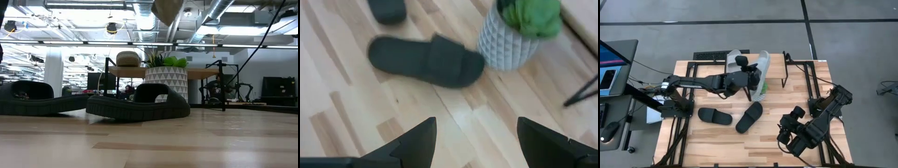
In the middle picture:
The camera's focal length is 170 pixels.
(1) teleop check: sideways distance from claw to the white patterned pot at (510, 41) in cm? Return JSON. Positive means left.
Solution: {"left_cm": -7.8}
(2) Looking at the wrist camera feed, what's the up/down separation between the white patterned pot at (510, 41) and the gripper's pointing line in cm? Return JSON. Positive means down.
Solution: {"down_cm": -3.8}
(3) If the hand keeps moving straight where it points, how far until the fingertips are level with the white patterned pot at (510, 41) in cm? Return JSON.
Solution: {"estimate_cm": 22.3}
